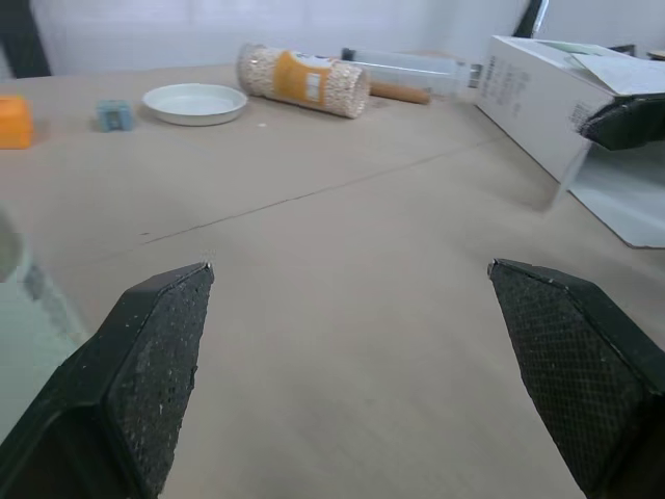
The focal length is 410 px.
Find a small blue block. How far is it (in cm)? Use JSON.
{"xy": [114, 113], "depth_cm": 37.2}
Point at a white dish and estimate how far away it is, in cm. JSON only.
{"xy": [213, 98], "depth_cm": 45.0}
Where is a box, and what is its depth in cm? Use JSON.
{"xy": [541, 88], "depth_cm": 40.6}
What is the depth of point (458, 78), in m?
0.54
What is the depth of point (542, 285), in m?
0.08
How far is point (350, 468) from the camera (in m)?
0.15
